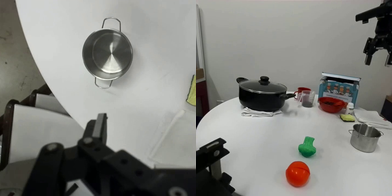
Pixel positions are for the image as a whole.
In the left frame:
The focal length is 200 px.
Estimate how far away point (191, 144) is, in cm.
47.0
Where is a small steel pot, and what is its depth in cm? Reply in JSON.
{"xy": [108, 54], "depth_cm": 43.6}
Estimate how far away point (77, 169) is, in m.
0.113
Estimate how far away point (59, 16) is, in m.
0.425
